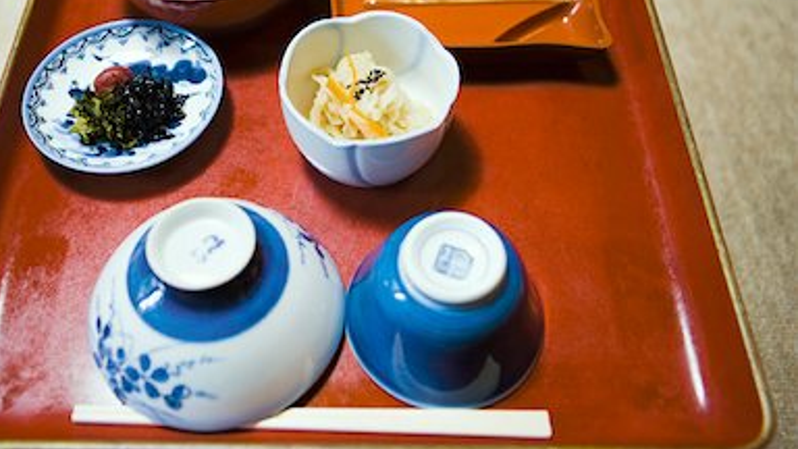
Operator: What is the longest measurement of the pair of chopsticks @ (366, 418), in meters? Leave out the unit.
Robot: 0.225
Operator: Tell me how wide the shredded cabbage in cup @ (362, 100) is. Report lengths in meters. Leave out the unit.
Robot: 0.061
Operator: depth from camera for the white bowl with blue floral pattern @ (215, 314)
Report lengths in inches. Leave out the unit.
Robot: 19.2
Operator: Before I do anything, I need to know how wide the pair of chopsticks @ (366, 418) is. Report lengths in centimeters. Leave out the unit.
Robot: 1.0
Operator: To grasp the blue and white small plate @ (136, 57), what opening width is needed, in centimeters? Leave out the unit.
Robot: 12.0
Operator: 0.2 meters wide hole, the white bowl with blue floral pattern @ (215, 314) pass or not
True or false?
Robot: True
